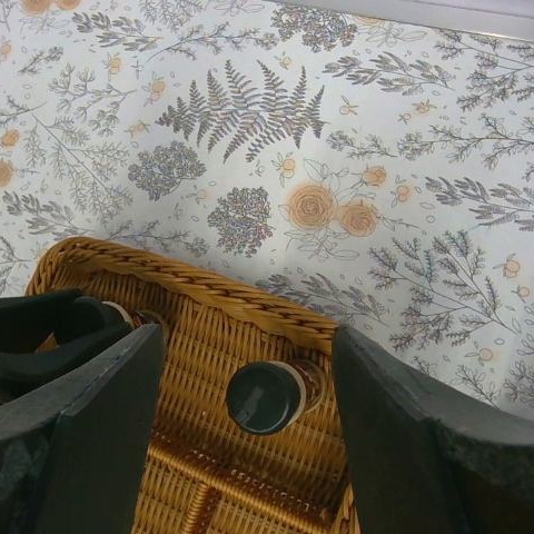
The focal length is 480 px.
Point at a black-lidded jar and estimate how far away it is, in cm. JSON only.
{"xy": [276, 388], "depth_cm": 26.9}
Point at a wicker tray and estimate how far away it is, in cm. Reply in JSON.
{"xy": [234, 483], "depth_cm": 32.8}
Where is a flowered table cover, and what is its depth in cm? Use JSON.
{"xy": [447, 183], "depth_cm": 38.2}
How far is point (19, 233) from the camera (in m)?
0.470
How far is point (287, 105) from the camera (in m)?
0.427
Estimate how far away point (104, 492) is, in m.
0.093
